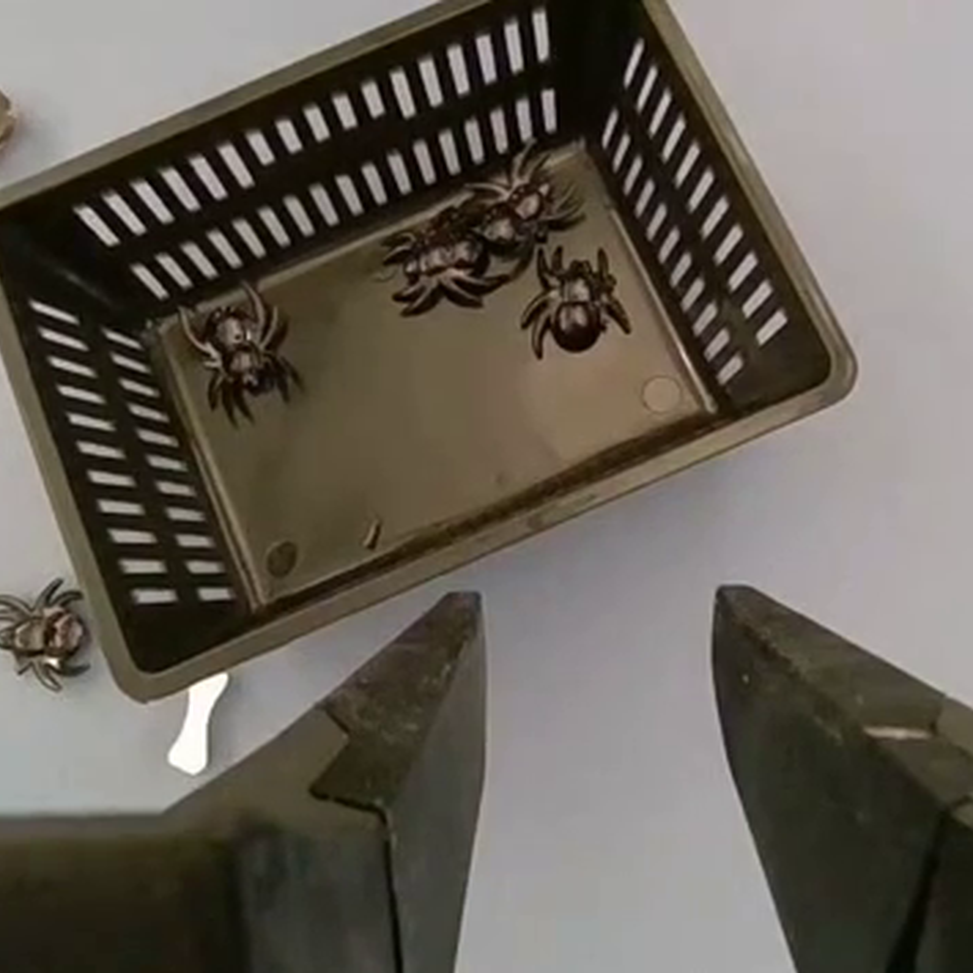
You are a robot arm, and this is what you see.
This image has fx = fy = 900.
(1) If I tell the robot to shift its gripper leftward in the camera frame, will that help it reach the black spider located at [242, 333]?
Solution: yes
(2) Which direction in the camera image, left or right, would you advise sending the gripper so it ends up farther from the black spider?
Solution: right
